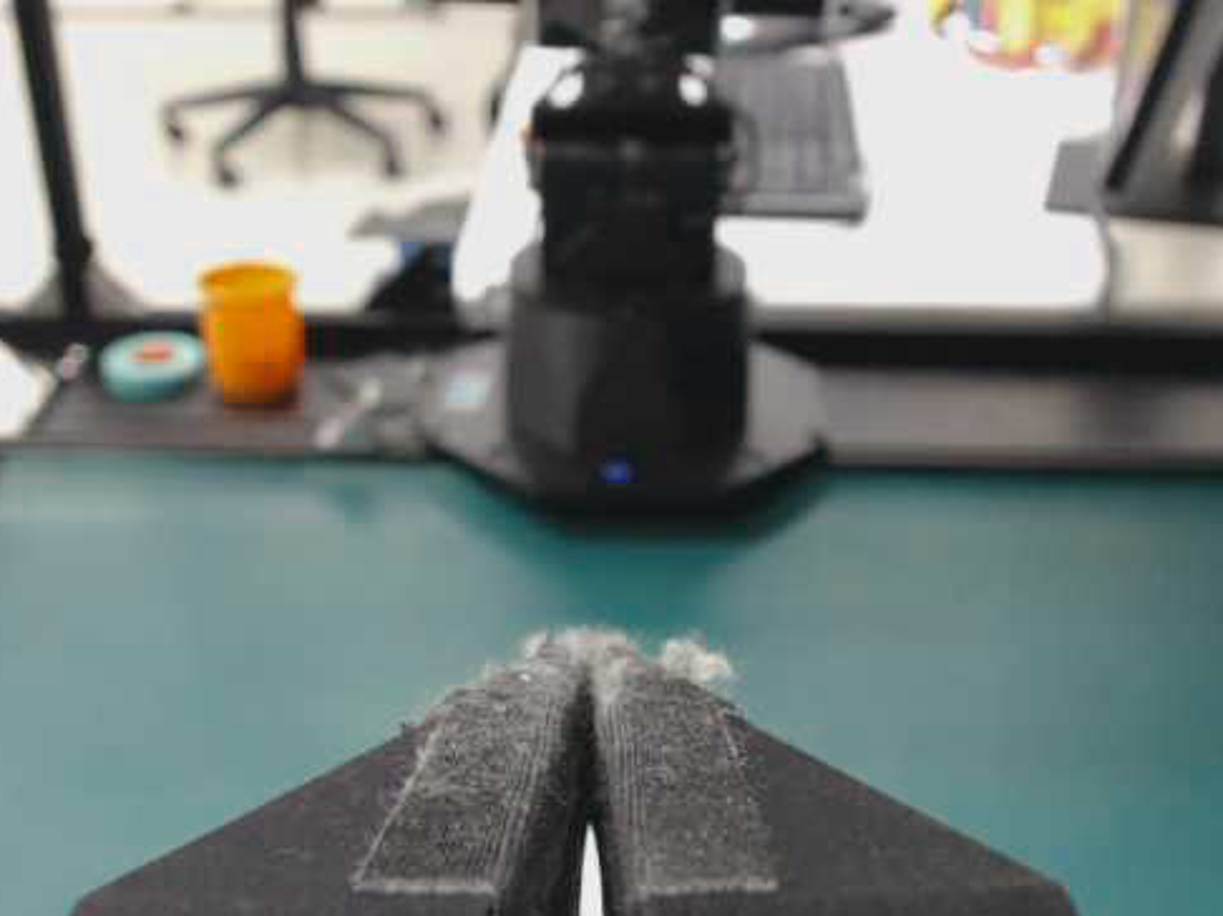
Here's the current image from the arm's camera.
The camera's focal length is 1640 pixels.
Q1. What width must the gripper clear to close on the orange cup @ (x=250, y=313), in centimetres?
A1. 5.3 centimetres

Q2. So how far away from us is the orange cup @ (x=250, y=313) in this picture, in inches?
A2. 34.4 inches

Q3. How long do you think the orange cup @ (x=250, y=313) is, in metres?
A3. 0.084 metres

